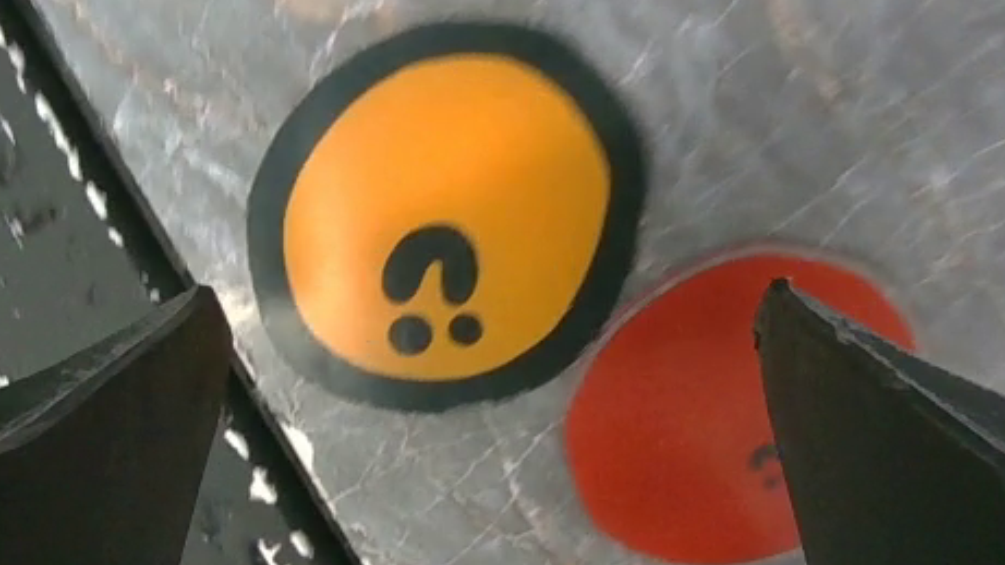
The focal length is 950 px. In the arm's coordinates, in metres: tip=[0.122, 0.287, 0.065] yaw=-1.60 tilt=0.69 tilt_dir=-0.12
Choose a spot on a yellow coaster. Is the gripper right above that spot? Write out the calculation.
Yellow coaster: at (447, 212)
Spot straight below the gripper: (472, 230)
Offset right in the picture ≈ -0.005 m
Offset up in the picture ≈ 0.005 m
Picture right, in the arm's axes = (cos(yaw), sin(yaw)) = (cos(-1.60), sin(-1.60)) = (-0.029, -1.000)
Picture up, in the arm's axes = (-sin(yaw), cos(yaw)) = (1.000, -0.029)
Move = offset right · picture right + offset up · picture up = -0.005 · (-0.029, -1.000) + 0.005 · (1.000, -0.029) = (0.005, 0.005) m
Target = tip + move = (0.122, 0.287) + (0.005, 0.005) = (0.127, 0.292) m
Length of the move = √(0.005² + 0.005²) = 0.007 m
Lined up (within 0.02 m)? 0.007 < 0.02, so yes
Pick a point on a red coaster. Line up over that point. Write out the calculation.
Red coaster: at (727, 409)
Spot straight below the gripper: (472, 230)
Offset right in the picture ≈ 0.059 m
Offset up in the picture ≈ -0.043 m
Picture right, in the arm's axes = (cos(yaw), sin(yaw)) = (cos(-1.60), sin(-1.60)) = (-0.029, -1.000)
Picture up, in the arm's axes = (-sin(yaw), cos(yaw)) = (1.000, -0.029)
Move = offset right · picture right + offset up · picture up = 0.059 · (-0.029, -1.000) + (-0.043) · (1.000, -0.029) = (-0.045, -0.058) m
Target = tip + move = (0.122, 0.287) + (-0.045, -0.058) = (0.077, 0.229) m
Length of the move = √((-0.045)² + (-0.058)²) = 0.073 m
Lined up before the move (within 0.02 m)? 0.073 ≥ 0.02, so no
